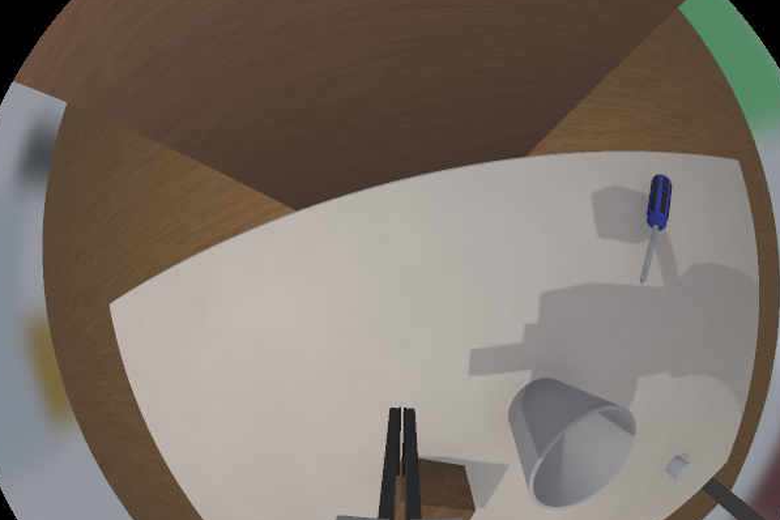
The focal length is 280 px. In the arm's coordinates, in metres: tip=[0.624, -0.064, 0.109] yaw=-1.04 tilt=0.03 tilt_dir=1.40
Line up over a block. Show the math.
Block: at (437, 494)
Going straight down, the gripper lands at: (405, 370)
Error right in the image ≈ 0.026 m
Error up in the image ≈ -0.086 m
Image right, in the arm's axes = (cos(yaw), sin(yaw)) = (cos(-1.04), sin(-1.04)) = (0.506, -0.862)
Image up, in the arm's axes = (-sin(yaw), cos(yaw)) = (0.862, 0.506)
Move = error right * image right + error up * image up = 0.026 * (0.506, -0.862) + (-0.086) * (0.862, 0.506) = (-0.061, -0.066) m
New position = tip + move = (0.624, -0.064) + (-0.061, -0.066) = (0.563, -0.130) m
Distance to move = sqrt((-0.061)^2 + (-0.066)^2) = 0.090 m
Lined up to begin with (within 0.02 m)? 0.090 >= 0.02, so no
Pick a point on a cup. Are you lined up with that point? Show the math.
Cup: at (576, 451)
Going straight down, the gripper lands at: (405, 370)
Error right in the image ≈ 0.138 m
Error up in the image ≈ -0.060 m
Image right, in the arm's axes = (cos(yaw), sin(yaw)) = (cos(-1.04), sin(-1.04)) = (0.506, -0.862)
Image up, in the arm's axes = (-sin(yaw), cos(yaw)) = (0.862, 0.506)
Move = error right * image right + error up * image up = 0.138 * (0.506, -0.862) + (-0.060) * (0.862, 0.506) = (0.018, -0.149) m
New position = tip + move = (0.624, -0.064) + (0.018, -0.149) = (0.642, -0.213) m
Distance to move = sqrt(0.018^2 + (-0.149)^2) = 0.150 m
Lined up (within 0.02 m)? 0.150 >= 0.02, so no
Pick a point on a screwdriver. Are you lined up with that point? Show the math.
Screwdriver: at (656, 214)
Going straight down, the gripper lands at: (405, 370)
Error right in the image ≈ 0.227 m
Error up in the image ≈ 0.136 m
Image right, in the arm's axes = (cos(yaw), sin(yaw)) = (cos(-1.04), sin(-1.04)) = (0.506, -0.862)
Image up, in the arm's axes = (-sin(yaw), cos(yaw)) = (0.862, 0.506)
Move = error right * image right + error up * image up = 0.227 * (0.506, -0.862) + 0.136 * (0.862, 0.506) = (0.232, -0.127) m
New position = tip + move = (0.624, -0.064) + (0.232, -0.127) = (0.856, -0.191) m
Distance to move = sqrt(0.232^2 + (-0.127)^2) = 0.264 m
Lined up (within 0.02 m)? 0.264 >= 0.02, so no
